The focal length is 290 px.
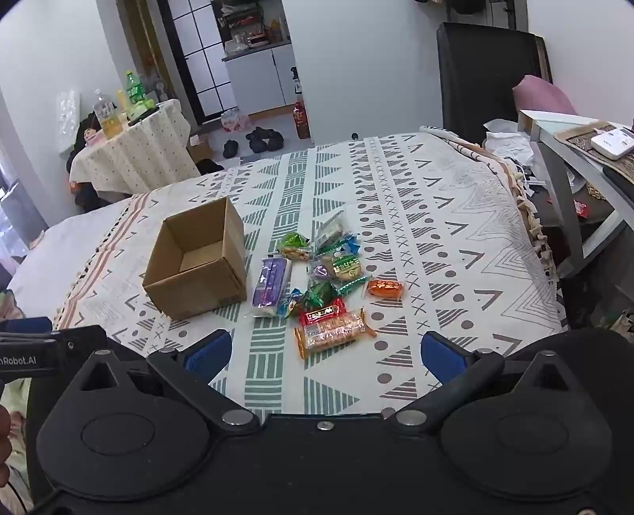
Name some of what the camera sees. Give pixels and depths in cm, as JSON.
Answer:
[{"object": "red pack", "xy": [322, 313], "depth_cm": 41.1}, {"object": "empty cardboard box", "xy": [206, 289], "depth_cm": 42.3}, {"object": "small round table", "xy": [139, 147], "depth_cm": 93.3}, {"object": "orange sweet", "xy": [385, 288], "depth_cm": 41.2}, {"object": "patterned bedspread", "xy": [416, 206], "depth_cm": 55.6}, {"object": "desk", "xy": [543, 121], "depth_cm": 29.9}]

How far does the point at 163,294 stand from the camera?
1.346ft

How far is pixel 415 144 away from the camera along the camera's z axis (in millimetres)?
729

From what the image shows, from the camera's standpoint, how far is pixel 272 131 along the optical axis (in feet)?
7.186

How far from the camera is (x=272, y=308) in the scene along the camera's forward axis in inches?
16.74

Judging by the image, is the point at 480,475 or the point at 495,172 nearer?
the point at 480,475

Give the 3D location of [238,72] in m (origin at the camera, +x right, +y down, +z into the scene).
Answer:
(-0.836, -1.817, 2.356)

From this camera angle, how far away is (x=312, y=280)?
1.552 feet

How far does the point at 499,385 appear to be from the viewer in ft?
0.243

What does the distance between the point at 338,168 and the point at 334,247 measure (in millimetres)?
337

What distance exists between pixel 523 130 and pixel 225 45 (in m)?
3.139

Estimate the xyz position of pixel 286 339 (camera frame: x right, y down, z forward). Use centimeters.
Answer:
(-5.4, 11.2, 40.7)

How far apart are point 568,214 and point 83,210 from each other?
2211 mm

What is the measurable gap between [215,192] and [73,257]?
0.582 meters

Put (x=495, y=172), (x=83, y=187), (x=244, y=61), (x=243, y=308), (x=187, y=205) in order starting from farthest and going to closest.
(x=244, y=61)
(x=83, y=187)
(x=187, y=205)
(x=495, y=172)
(x=243, y=308)

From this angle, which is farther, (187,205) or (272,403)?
(187,205)

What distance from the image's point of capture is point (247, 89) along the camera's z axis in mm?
2492

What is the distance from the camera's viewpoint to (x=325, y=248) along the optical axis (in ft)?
1.639
